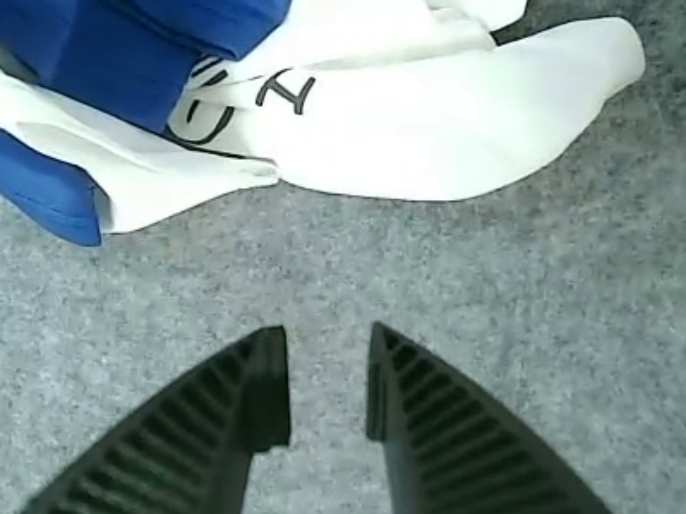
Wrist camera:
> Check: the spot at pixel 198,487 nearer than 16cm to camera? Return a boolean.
True
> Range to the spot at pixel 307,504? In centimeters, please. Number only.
28.9
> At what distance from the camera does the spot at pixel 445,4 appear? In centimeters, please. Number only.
23.7
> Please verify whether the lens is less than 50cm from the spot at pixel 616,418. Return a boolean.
True
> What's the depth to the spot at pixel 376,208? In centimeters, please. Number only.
26.7
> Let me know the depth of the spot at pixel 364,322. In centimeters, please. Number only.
27.4
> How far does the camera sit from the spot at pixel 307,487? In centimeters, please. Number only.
28.8
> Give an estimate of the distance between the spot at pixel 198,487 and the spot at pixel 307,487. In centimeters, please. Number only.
20.1
